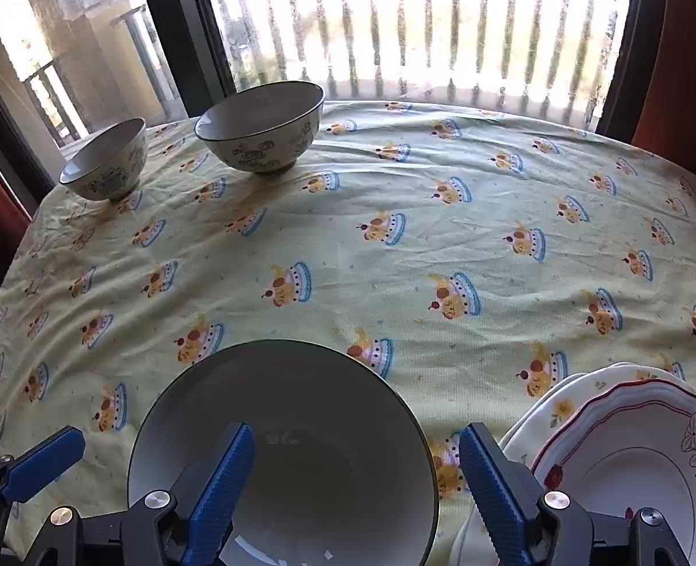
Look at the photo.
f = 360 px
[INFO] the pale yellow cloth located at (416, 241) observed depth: 26.9 cm
